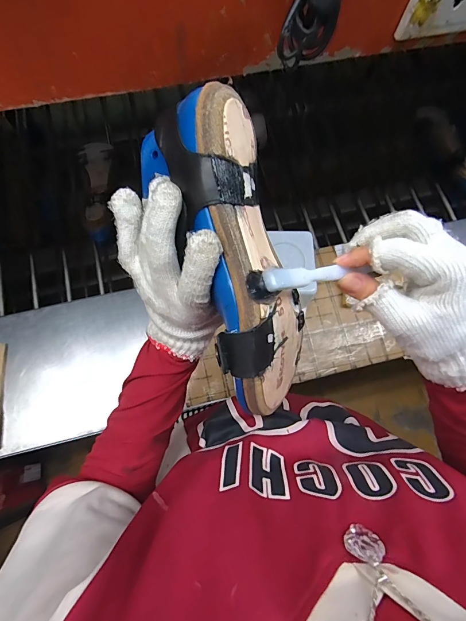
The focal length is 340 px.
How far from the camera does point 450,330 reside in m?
0.233

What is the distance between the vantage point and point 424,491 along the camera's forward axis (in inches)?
9.16

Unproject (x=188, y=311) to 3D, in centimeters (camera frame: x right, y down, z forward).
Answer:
(-3.4, 0.1, 25.3)

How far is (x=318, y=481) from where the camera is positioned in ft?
0.802

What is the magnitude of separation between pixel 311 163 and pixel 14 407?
3.515ft

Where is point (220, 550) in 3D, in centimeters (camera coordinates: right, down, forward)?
(-0.7, 13.9, 19.5)

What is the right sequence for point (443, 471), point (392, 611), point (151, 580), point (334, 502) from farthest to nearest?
1. point (443, 471)
2. point (334, 502)
3. point (151, 580)
4. point (392, 611)

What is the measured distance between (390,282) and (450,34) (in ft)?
0.845

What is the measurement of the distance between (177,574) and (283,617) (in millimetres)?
59

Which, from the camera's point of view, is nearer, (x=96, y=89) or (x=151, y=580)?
(x=151, y=580)

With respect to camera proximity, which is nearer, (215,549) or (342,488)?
(215,549)

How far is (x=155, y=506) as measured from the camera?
0.244 meters

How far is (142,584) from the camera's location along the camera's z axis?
0.174 meters

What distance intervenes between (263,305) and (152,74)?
0.720 ft

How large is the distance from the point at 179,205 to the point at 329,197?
968mm

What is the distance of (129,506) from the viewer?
29.0 cm

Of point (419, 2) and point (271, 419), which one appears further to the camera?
point (271, 419)

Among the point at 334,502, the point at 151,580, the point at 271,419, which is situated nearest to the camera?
the point at 151,580

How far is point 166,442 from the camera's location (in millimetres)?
353

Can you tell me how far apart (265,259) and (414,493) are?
0.624 feet

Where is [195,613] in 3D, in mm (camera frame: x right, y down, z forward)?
(-18, 148, 164)

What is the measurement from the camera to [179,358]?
318 mm

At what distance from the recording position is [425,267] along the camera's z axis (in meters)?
0.219
